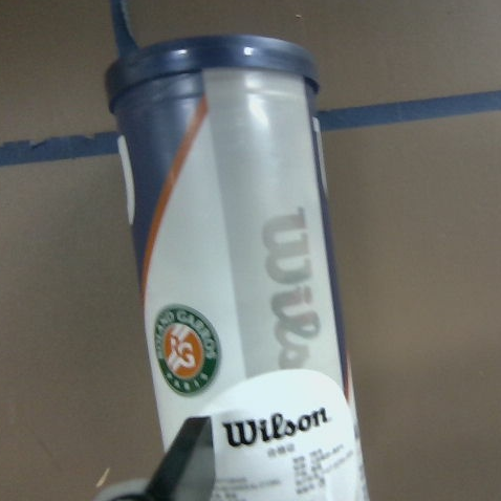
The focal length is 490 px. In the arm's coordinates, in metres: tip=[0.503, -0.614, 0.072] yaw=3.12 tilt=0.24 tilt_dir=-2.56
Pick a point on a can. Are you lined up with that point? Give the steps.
Can: pixel (220, 147)
Spot straight below the gripper: (357, 425)
Error right in the image ≈ -0.043 m
Error up in the image ≈ 0.089 m
Image right, in the arm's axes = (cos(yaw), sin(yaw)) = (cos(3.12), sin(3.12)) = (-1.000, 0.022)
Image up, in the arm's axes = (-sin(yaw), cos(yaw)) = (-0.022, -1.000)
Move = error right * image right + error up * image up = -0.043 * (-1.000, 0.022) + 0.089 * (-0.022, -1.000) = (0.041, -0.090) m
New position = tip + move = (0.503, -0.614) + (0.041, -0.090) = (0.544, -0.704) m
Length of the move = sqrt(0.041^2 + (-0.090)^2) = 0.099 m
Lined up (within 0.02 m)? 0.099 >= 0.02, so no
